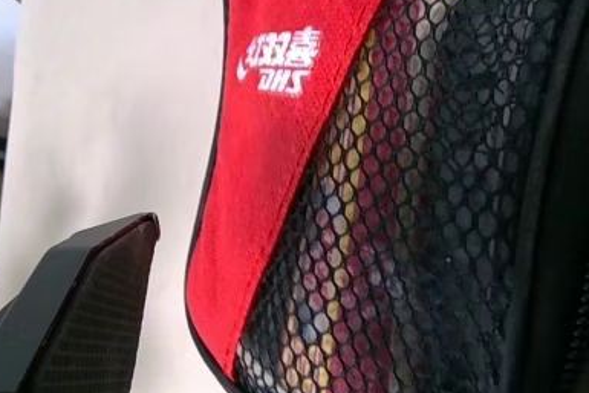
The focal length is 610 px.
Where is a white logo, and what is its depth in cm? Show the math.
Position in the image: (280, 55)
Edges: (271, 91), (283, 33)
Span in pixels = sqrt((283 - 271)**2 + (91 - 33)**2) = 59 px
Real span ~ 1.4 cm
Depth = focal length * real span / span in pixels = 610 * 1.4 / 59 = 14.5 cm
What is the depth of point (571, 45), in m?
0.078
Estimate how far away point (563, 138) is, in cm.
7.9
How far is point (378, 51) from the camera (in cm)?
11.6
